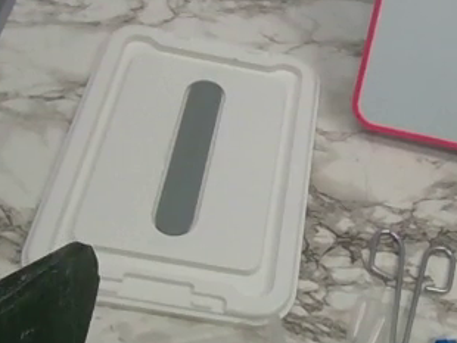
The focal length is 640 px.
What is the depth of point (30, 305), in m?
0.111
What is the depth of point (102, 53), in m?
0.632
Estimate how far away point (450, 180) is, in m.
0.626
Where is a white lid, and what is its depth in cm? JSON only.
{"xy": [183, 167], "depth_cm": 55.8}
